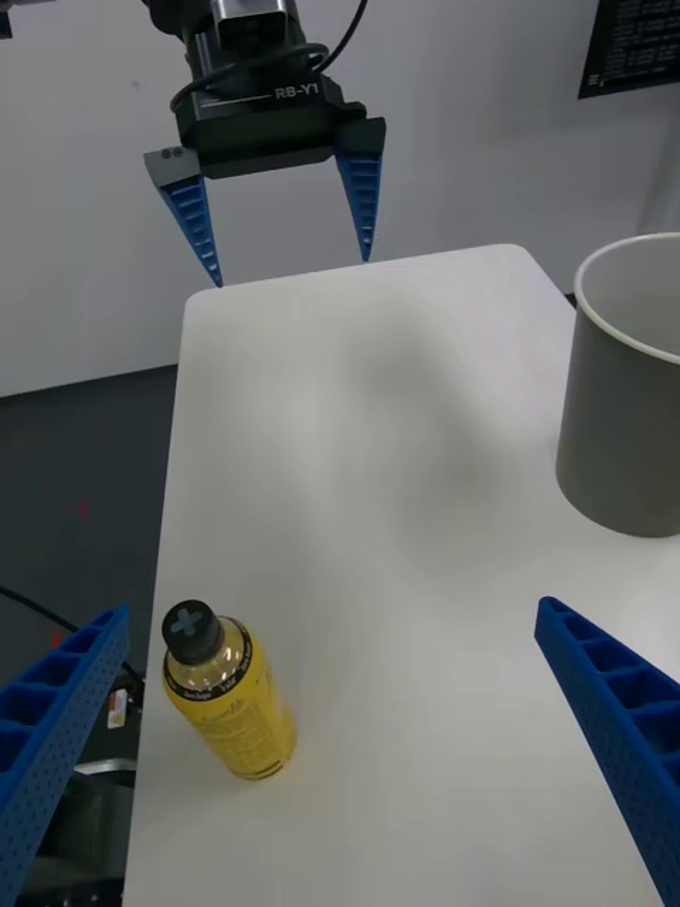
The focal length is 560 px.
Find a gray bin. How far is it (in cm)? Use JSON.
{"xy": [631, 383], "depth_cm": 42.8}
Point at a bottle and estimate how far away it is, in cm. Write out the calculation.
Position in the image: (225, 696)
Opposite edges: (188, 720), (264, 656)
Apparent size = sqrt((264 - 188)**2 + (720 - 656)**2) = 99 px
Real size ~ 5.7 cm
Distance from the camera = focal length * real size / apparent size = 560 * 5.7 / 99 = 32.2 cm
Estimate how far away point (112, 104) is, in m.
1.428
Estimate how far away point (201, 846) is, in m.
0.402
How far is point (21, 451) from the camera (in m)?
1.829
